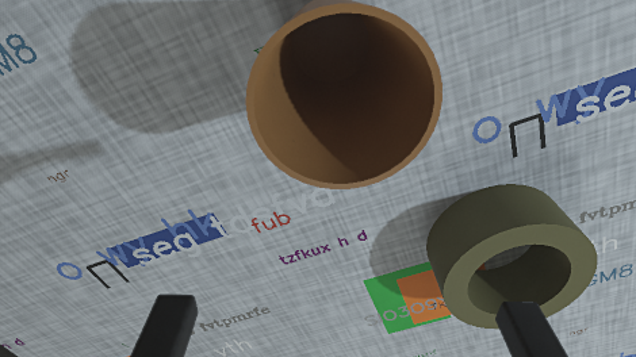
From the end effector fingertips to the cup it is 147 mm.
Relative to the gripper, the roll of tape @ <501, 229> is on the right.
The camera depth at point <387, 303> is 365 mm.
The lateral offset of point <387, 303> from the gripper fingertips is 55 mm right.
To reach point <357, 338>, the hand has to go right.
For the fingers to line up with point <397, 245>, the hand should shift 57 mm right.
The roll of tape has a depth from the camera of 258 mm.
